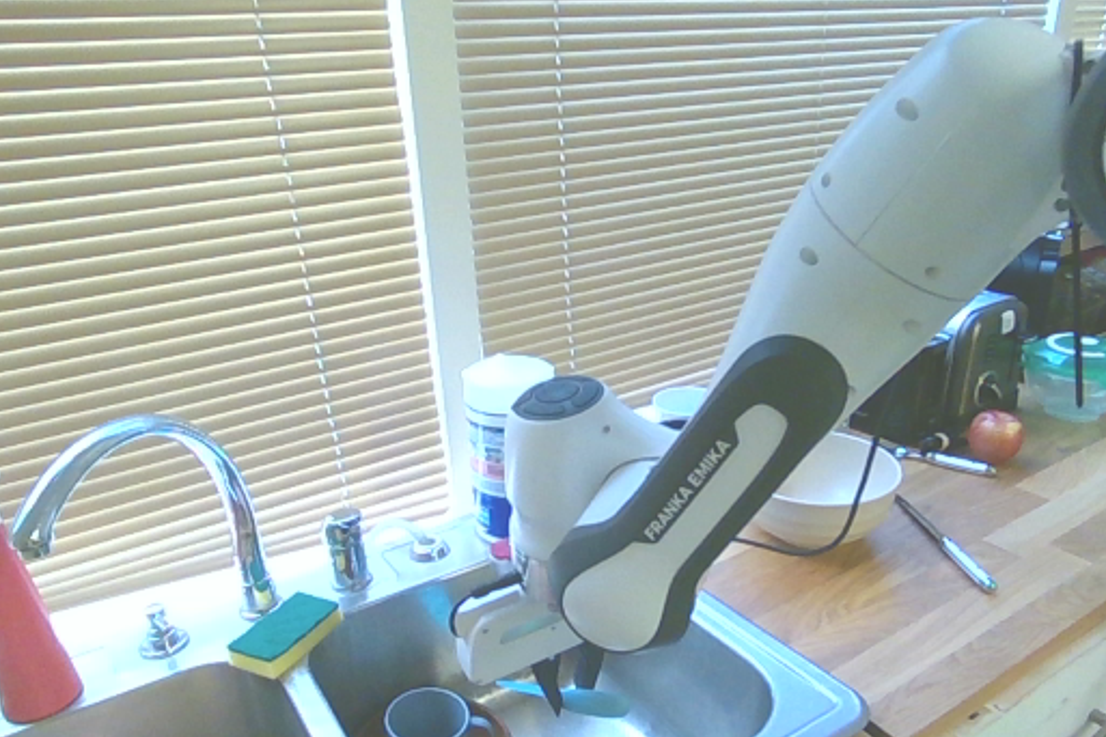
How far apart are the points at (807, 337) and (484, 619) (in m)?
0.36
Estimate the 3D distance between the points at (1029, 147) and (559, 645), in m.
0.52
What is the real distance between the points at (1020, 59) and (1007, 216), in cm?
6.8
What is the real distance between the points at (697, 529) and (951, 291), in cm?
18.5
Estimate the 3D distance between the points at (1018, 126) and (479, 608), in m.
0.49
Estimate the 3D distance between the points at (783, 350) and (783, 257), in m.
0.06
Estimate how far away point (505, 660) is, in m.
0.71
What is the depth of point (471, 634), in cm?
68.4
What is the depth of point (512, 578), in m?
0.69
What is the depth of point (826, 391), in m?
0.44
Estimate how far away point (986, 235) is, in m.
0.41
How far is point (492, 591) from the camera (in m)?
0.69
